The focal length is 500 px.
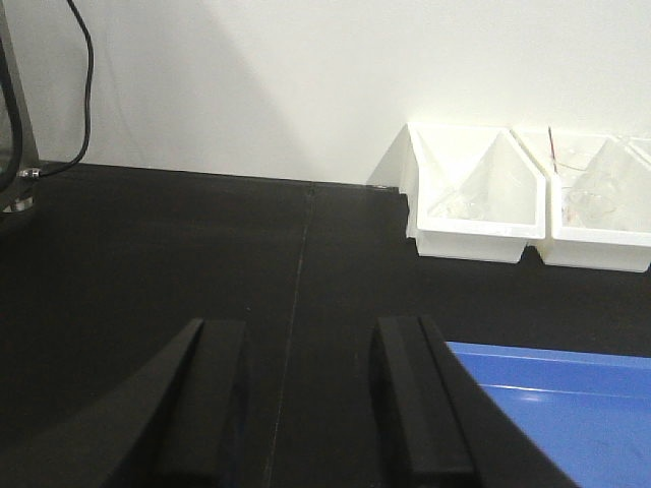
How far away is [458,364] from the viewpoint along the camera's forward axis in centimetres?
9.4

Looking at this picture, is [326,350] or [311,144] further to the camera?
[311,144]

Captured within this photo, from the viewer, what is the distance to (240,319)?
0.54 meters

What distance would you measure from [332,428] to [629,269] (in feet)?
1.53

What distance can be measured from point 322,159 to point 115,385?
480 mm

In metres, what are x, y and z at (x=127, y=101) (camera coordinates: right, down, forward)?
(-0.283, -0.187, 0.773)

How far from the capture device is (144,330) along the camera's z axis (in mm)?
512

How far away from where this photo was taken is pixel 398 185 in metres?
0.83

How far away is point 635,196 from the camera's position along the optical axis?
0.68 meters

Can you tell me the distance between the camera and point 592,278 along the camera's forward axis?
63.4 cm

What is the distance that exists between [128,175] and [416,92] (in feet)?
1.54

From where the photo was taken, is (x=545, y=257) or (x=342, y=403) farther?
(x=545, y=257)

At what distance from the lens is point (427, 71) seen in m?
0.74

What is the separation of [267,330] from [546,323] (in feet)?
1.00

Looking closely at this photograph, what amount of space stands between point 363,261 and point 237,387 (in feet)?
1.80

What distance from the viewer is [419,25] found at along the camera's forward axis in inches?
28.05

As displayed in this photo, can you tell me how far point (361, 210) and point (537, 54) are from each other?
0.34 metres

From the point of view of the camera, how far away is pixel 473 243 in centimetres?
63.8

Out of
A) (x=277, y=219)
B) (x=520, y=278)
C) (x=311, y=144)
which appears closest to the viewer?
(x=520, y=278)

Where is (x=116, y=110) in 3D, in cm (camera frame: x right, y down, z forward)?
(-30.3, -17.4, 78.1)

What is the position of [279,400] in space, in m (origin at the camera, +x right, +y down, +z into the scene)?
(-0.030, 0.157, 0.449)

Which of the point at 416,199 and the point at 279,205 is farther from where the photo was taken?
the point at 279,205

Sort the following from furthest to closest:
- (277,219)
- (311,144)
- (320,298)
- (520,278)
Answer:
1. (311,144)
2. (277,219)
3. (520,278)
4. (320,298)
